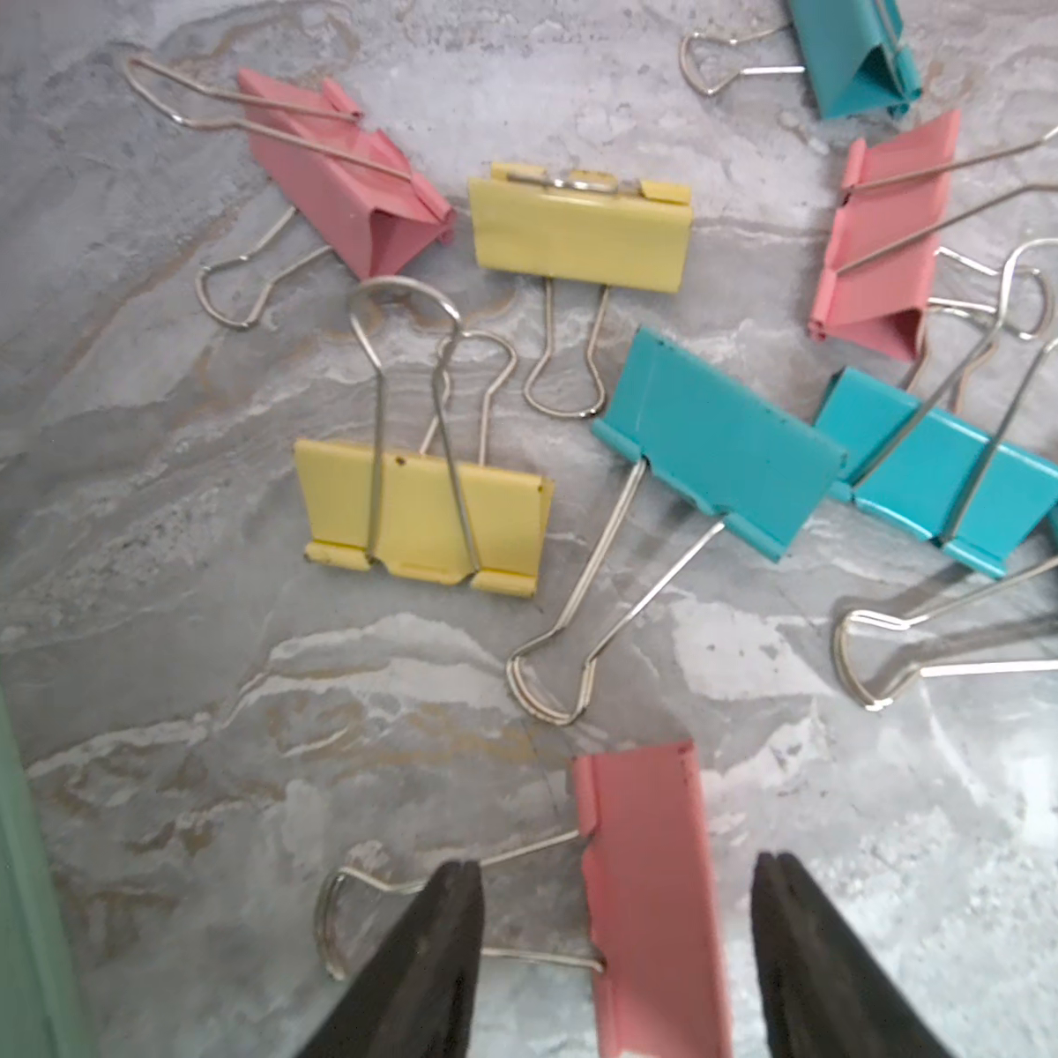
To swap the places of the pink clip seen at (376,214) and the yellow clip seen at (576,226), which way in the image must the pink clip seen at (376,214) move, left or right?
right
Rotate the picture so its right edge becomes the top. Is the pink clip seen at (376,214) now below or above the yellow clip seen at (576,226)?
below
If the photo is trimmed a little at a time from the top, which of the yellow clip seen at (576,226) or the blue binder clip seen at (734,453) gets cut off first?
the yellow clip
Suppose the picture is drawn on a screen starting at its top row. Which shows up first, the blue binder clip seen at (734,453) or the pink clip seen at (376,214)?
the pink clip
